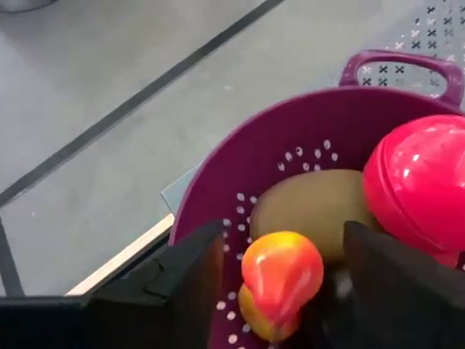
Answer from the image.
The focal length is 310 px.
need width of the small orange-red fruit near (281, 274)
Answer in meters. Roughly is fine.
Roughly 0.03 m
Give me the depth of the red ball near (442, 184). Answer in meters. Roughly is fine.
Roughly 0.11 m
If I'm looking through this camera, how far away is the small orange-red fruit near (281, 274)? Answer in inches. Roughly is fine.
Roughly 4 in
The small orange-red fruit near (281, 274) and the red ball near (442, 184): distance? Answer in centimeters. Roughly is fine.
Roughly 6 cm
